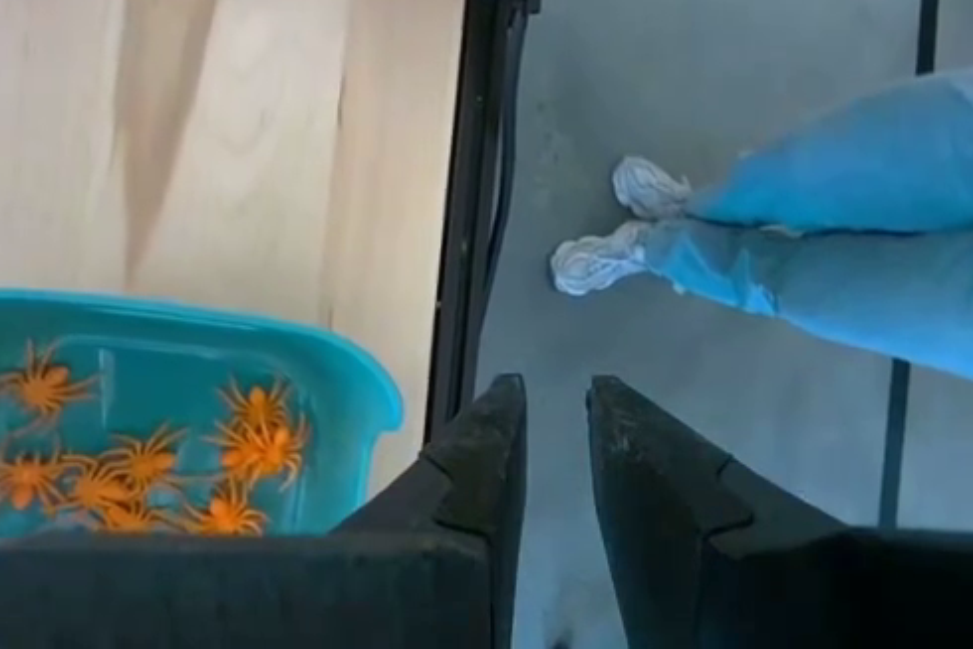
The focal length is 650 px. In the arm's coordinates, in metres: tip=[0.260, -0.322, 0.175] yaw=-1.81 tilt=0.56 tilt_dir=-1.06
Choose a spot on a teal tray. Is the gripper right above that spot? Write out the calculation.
Teal tray: at (163, 350)
Spot straight below the gripper: (352, 349)
Error right in the picture ≈ -0.073 m
Error up in the picture ≈ 0.002 m
Picture right, in the arm's axes = (cos(yaw), sin(yaw)) = (cos(-1.81), sin(-1.81)) = (-0.237, -0.972)
Picture up, in the arm's axes = (-sin(yaw), cos(yaw)) = (0.972, -0.237)
Move = error right * picture right + error up * picture up = -0.073 * (-0.237, -0.972) + 0.002 * (0.972, -0.237) = (0.019, 0.070) m
New position = tip + move = (0.260, -0.322) + (0.019, 0.070) = (0.279, -0.252) m
Length of the move = sqrt(0.019^2 + 0.070^2) = 0.073 m
Lined up (within 0.02 m)? 0.073 >= 0.02, so no
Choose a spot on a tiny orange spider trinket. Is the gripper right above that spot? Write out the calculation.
Tiny orange spider trinket: at (38, 384)
Spot straight below the gripper: (352, 349)
Error right in the picture ≈ -0.112 m
Error up in the picture ≈ -0.009 m
Picture right, in the arm's axes = (cos(yaw), sin(yaw)) = (cos(-1.81), sin(-1.81)) = (-0.237, -0.972)
Picture up, in the arm's axes = (-sin(yaw), cos(yaw)) = (0.972, -0.237)
Move = error right * picture right + error up * picture up = -0.112 * (-0.237, -0.972) + (-0.009) * (0.972, -0.237) = (0.018, 0.111) m
New position = tip + move = (0.260, -0.322) + (0.018, 0.111) = (0.278, -0.211) m
Length of the move = sqrt(0.018^2 + 0.111^2) = 0.112 m
Lined up (within 0.02 m)? 0.112 >= 0.02, so no
